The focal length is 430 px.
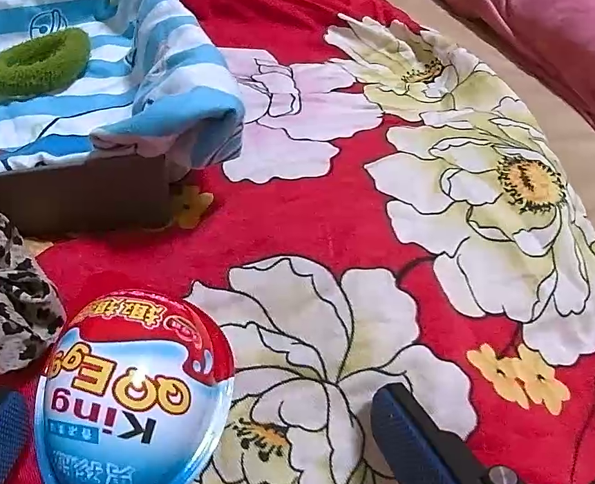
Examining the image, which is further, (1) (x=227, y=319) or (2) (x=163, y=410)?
(1) (x=227, y=319)

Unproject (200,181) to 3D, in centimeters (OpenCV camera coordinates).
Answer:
(-4.1, -2.6, 17.9)

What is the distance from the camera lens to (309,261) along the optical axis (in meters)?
0.15

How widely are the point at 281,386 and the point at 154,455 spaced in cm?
4.9

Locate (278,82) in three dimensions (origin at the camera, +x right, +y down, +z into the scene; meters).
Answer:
(-0.009, -0.099, 0.252)

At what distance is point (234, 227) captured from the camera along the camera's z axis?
16.0 cm

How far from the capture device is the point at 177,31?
175 mm

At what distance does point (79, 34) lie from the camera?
0.23 m

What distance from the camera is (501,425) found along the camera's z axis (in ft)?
0.37

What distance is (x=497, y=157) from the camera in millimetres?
208

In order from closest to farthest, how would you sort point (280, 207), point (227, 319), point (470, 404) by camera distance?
point (470, 404)
point (227, 319)
point (280, 207)

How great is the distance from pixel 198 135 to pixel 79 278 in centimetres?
6.7

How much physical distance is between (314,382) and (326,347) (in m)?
0.01

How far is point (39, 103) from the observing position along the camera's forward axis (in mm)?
206

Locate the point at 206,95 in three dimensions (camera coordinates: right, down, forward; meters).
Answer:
(-0.028, -0.048, 0.131)

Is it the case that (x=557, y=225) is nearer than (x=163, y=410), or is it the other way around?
(x=163, y=410)

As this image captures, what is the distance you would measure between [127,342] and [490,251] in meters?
0.15

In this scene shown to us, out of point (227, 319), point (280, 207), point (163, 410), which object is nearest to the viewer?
point (163, 410)

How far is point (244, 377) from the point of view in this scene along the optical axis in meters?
0.12

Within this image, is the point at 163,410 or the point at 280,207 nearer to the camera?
the point at 163,410

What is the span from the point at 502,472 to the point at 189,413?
7.3cm

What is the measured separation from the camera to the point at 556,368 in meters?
0.14

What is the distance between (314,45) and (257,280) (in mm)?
222
